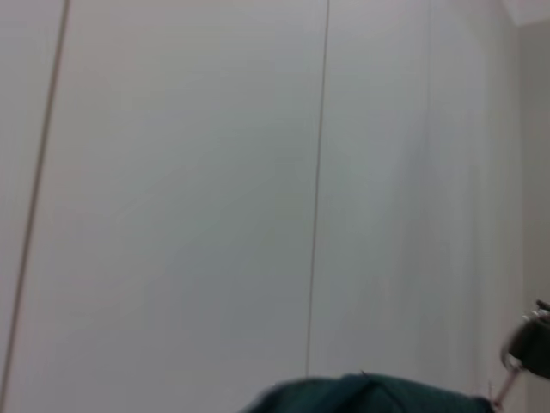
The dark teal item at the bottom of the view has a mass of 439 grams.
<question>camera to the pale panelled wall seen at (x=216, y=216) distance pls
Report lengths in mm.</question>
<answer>541 mm.</answer>
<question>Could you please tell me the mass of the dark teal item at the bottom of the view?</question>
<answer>The dark teal item has a mass of 439 grams.</answer>
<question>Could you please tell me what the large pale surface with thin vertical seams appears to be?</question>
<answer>It appears to be a pale panelled wall or a row of tall flat panels.</answer>
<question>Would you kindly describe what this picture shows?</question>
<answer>The picture shows tall pale panels with thin vertical seams, a blurry dark teal shape along the bottom edge, and a dark object with a shiny metallic part at the lower right.</answer>
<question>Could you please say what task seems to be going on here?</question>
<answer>No clear task is visible.</answer>
